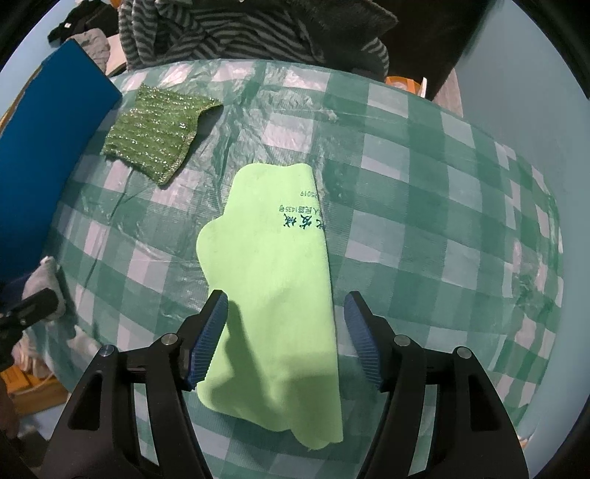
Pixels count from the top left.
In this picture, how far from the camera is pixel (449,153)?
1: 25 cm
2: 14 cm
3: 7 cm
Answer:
2
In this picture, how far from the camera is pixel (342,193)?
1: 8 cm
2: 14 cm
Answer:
2
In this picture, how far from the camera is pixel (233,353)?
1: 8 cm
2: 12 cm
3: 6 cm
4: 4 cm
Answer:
2
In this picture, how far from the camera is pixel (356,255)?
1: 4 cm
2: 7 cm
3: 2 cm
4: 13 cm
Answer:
4
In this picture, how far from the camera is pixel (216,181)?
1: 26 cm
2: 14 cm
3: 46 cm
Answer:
2
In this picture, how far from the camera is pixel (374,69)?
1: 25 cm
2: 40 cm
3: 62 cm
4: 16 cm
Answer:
1
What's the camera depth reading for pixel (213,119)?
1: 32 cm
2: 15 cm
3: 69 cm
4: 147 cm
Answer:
2
